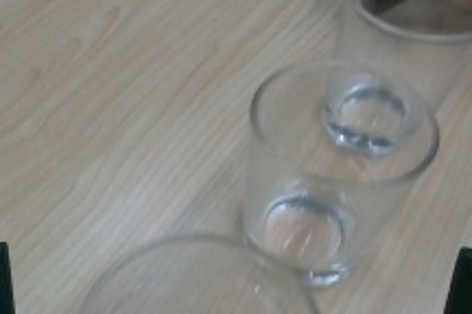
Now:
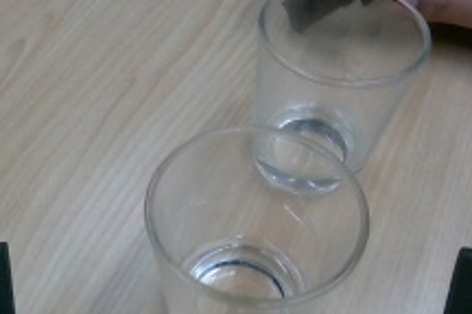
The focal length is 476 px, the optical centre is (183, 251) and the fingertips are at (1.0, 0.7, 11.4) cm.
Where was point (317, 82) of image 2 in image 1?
[394, 37]
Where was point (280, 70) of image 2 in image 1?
[362, 27]
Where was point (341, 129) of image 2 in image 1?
[403, 96]
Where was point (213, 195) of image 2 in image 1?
[286, 146]
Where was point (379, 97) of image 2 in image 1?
[447, 58]
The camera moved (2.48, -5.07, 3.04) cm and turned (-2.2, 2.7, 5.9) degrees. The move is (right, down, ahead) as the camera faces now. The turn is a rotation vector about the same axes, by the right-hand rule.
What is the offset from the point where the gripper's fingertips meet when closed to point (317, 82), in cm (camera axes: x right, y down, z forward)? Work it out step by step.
In image 1: (394, 37)
Lens distortion: small
Without the rotation = (394, 37) rotated by (2.2, -2.7, -5.9) degrees = (348, -1)
Disparity in y = -1 − 82 = -83 px
Pixels from centre = -1 − 251 = -252 px
Depth = (focal length × move down − pixels from centre × move ahead) / disparity = (476 × (-5.07) − (-252) × 3.04) / (-83) = (-2413.32 − (-766.08)) / (-83) = -1647.24 / (-83) = 19.8 cm
Right of the camera = (x − centre x) × depth / focal length = (317 − 183) × 19.8 / 476 = 5.6 cm
Down from the camera = (y − centre y) × depth / focal length = (82 − 251) × 19.8 / 476 = -7.0 cm
From the fingertips = (right, down, depth) − fingertips = (5.6, -7.0, 19.8) − (1.0, 0.7, 11.4) = (4.6, -7.7, 8.4) cm
If I closed now, would that point be between the fingertips? no
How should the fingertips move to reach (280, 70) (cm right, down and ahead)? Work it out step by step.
In image 1: (362, 27)
Lens distortion: small
Without the rotation = (362, 27) rotated by (2.2, -2.7, -5.9) degrees = (315, -8)
Disparity in y = -8 − 70 = -78 px
Pixels from centre = -8 − 251 = -259 px
Depth = (focal length × move down − pixels from centre × move ahead) / disparity = (476 × (-5.07) − (-259) × 3.04) / (-78) = (-2413.32 − (-787.36)) / (-78) = -1625.96 / (-78) = 20.8 cm
Right of the camera = (x − centre x) × depth / focal length = (280 − 183) × 20.8 / 476 = 4.2 cm
Down from the camera = (y − centre y) × depth / focal length = (70 − 251) × 20.8 / 476 = -7.9 cm
From the fingertips = (right, down, depth) − fingertips = (4.2, -7.9, 20.8) − (1.0, 0.7, 11.4) = (3.2, -8.6, 9.4) cm
If I closed now, would that point be between the fingertips? no
